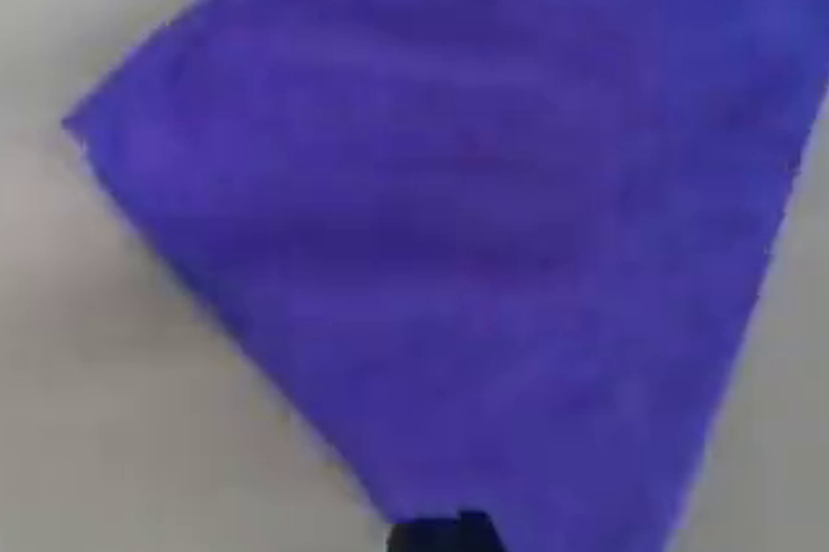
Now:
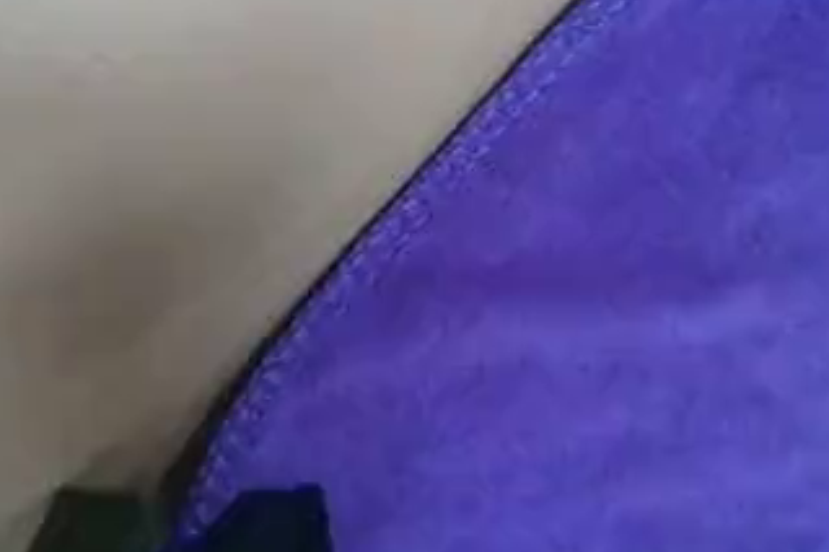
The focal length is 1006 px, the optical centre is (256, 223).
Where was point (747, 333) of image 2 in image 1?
[514, 102]
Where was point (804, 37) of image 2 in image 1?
out of view
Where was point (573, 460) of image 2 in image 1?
[366, 154]
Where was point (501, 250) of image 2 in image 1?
out of view
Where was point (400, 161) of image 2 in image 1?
out of view
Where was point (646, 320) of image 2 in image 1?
[436, 71]
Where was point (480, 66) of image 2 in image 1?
out of view
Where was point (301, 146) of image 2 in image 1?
out of view
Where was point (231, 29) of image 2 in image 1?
out of view
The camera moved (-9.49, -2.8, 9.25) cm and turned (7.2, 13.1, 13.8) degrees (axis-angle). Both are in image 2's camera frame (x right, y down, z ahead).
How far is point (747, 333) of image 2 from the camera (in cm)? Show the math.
In image 1: (514, 102)
Lens distortion: small
With the camera's turn undone = (514, 102) rotated by (-7.2, -13.1, -13.8) degrees = (259, 201)
Parallax in x = 259 - 747 = -488 px
Pixels from centre = 259 - 256 = 3 px
Depth = (focal length * move right - pixels from centre * move ahead) / parallax = (1006 * (-9.49) - 3 * 9.25) / (-488) = (-9546.94 - 27.75) / (-488) = -9574.69 / (-488) = 19.6 cm
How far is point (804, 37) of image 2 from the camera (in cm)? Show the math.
In image 1: out of view, so can't triangulate
Depth ~ 18.7 cm
